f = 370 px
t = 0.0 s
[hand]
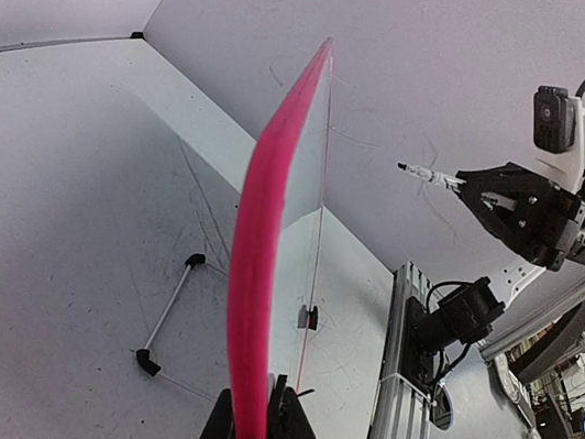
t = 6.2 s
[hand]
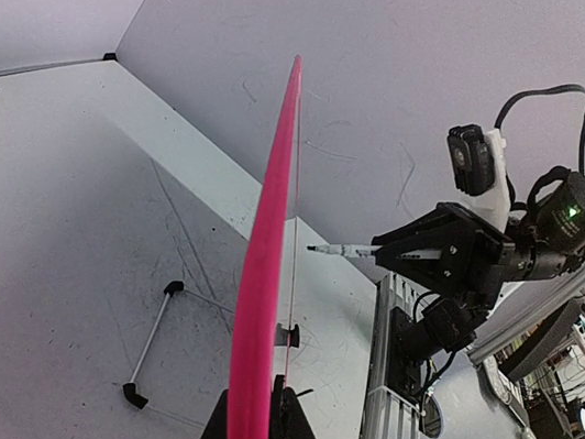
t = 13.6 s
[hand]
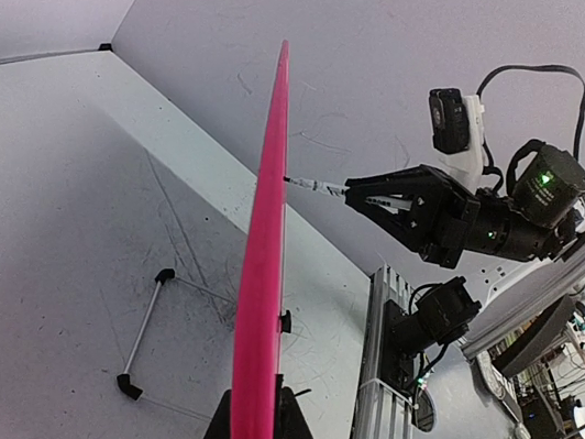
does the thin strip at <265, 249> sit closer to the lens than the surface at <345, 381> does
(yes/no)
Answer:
yes
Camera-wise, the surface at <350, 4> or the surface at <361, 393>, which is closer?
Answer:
the surface at <361, 393>
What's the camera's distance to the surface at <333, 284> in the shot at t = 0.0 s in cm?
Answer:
56.4 cm
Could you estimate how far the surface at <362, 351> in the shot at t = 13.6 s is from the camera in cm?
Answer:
55.5 cm
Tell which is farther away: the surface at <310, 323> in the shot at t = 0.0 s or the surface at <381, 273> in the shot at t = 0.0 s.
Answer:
the surface at <381, 273> in the shot at t = 0.0 s
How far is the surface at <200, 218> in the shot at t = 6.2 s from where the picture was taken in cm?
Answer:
51.2 cm
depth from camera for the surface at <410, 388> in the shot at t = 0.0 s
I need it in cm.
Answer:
49.5 cm
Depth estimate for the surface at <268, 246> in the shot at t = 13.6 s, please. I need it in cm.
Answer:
6.5 cm
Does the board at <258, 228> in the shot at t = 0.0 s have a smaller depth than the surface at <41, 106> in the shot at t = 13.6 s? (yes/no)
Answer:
yes
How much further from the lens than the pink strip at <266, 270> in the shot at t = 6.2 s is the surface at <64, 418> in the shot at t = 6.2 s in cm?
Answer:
16.2 cm
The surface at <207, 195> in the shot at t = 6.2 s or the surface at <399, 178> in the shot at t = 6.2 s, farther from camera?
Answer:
the surface at <399, 178> in the shot at t = 6.2 s
